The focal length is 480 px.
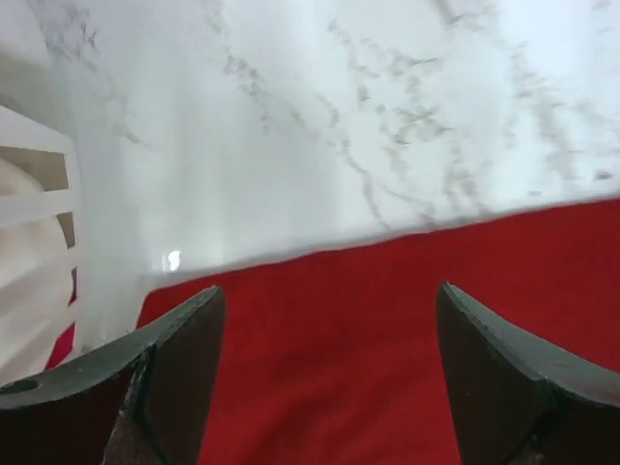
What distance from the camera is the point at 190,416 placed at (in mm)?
115

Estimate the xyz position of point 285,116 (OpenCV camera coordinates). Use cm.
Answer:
(-1.1, -5.3, 21.8)

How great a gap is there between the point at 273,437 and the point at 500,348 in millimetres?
172

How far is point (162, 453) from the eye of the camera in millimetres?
97

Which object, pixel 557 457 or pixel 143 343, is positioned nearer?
pixel 557 457

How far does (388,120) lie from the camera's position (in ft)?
0.726

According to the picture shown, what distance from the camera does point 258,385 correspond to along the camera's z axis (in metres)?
0.230

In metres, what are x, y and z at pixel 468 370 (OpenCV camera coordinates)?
(0.039, 0.034, 0.113)

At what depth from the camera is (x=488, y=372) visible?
0.321 feet

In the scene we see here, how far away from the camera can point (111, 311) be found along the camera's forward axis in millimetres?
223

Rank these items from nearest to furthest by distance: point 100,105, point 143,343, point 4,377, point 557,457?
point 557,457, point 143,343, point 4,377, point 100,105

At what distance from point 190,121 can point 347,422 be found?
0.164 m

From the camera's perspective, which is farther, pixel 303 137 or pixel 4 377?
pixel 303 137

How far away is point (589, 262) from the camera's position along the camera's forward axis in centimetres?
23.7

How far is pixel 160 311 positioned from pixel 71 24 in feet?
0.426

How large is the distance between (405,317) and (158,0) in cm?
18.3

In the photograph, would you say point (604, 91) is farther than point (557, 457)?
Yes

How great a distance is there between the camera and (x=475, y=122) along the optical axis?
0.224m

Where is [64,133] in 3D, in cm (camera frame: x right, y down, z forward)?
(-10.7, -4.3, 21.2)

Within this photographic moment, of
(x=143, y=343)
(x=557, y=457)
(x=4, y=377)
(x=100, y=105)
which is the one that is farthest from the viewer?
(x=100, y=105)

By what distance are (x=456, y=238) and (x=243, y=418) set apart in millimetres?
137

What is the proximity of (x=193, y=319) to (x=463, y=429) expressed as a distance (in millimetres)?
73

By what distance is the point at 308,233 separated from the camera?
0.225 m
